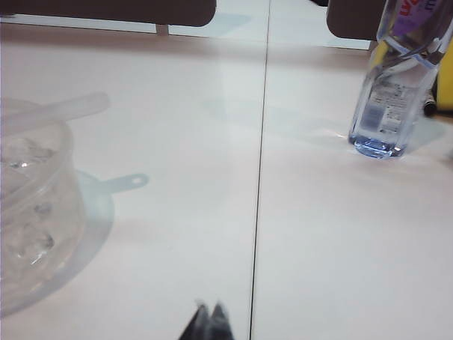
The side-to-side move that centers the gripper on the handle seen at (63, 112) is 0.21 m to the left.
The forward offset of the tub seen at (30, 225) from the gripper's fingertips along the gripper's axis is 0.10 m.
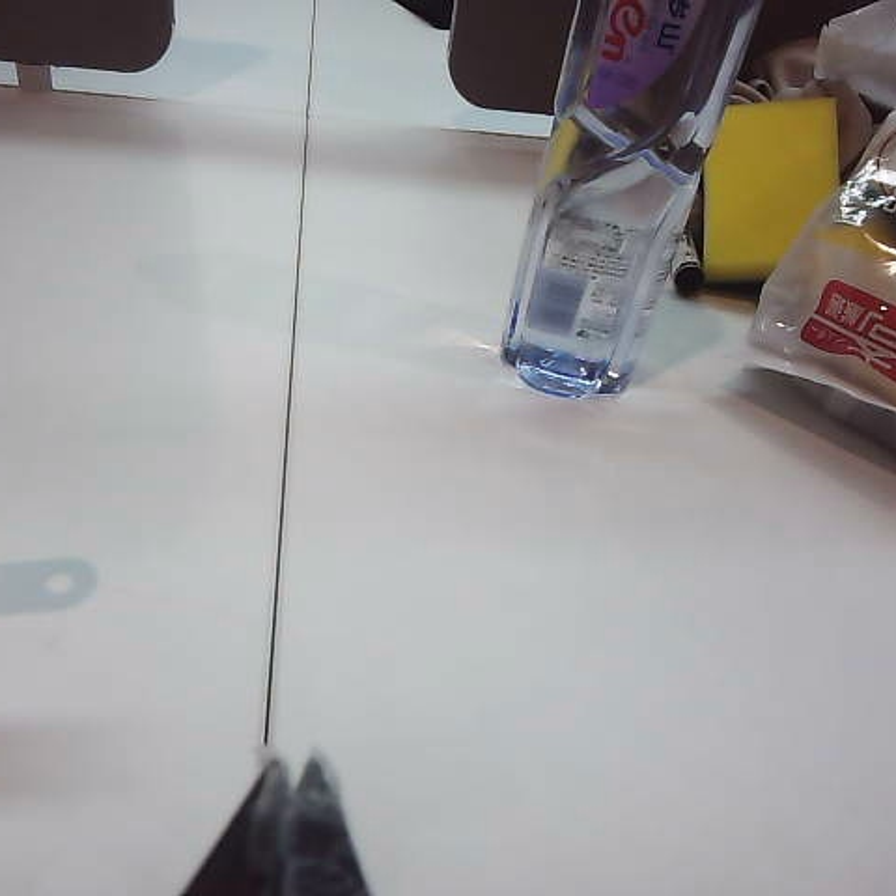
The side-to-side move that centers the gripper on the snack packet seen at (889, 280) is 0.21 m to the right.
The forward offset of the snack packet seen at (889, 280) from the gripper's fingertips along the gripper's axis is 0.27 m.
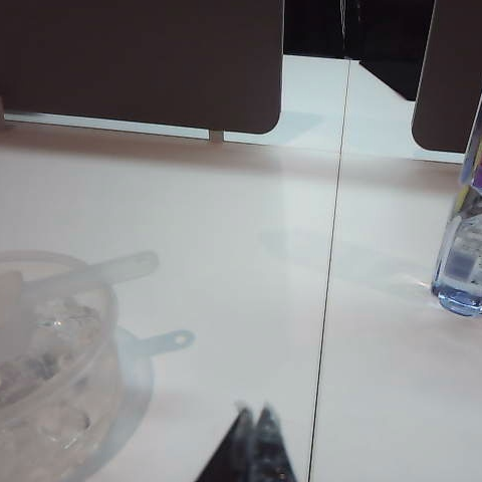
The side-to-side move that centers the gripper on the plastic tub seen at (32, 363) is 0.17 m to the left.
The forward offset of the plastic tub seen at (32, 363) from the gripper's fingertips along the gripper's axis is 0.15 m.
